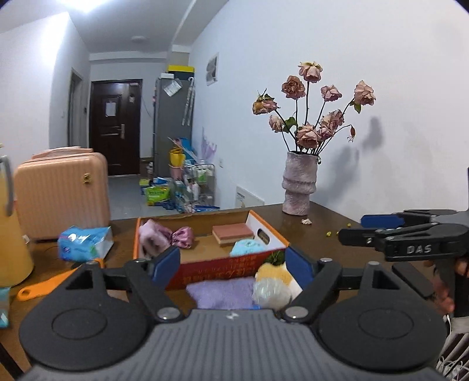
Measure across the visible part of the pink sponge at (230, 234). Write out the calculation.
Real size: about 10.7 cm
Edges: (214, 236), (253, 232)
Size in the image = sqrt((253 - 214)^2 + (236 - 232)^2) = 39 px
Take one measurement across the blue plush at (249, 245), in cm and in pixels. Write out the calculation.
Real size: about 7.6 cm
Edges: (231, 249), (261, 243)
Size in the image = sqrt((261 - 231)^2 + (249 - 243)^2) = 31 px
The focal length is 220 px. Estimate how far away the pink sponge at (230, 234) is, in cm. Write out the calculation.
Distance = focal length * real size / size in the image = 220 * 10.7 / 39 = 60.4 cm
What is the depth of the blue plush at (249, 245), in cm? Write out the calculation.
Distance = focal length * real size / size in the image = 220 * 7.6 / 31 = 53.9 cm
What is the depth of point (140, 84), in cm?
396.3
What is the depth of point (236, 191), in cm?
187.3
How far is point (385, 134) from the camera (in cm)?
63.9
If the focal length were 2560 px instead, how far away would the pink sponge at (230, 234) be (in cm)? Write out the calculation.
Distance = focal length * real size / size in the image = 2560 * 10.7 / 39 = 702.4 cm
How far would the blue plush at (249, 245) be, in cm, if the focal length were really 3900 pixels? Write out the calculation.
Distance = focal length * real size / size in the image = 3900 * 7.6 / 31 = 956.1 cm
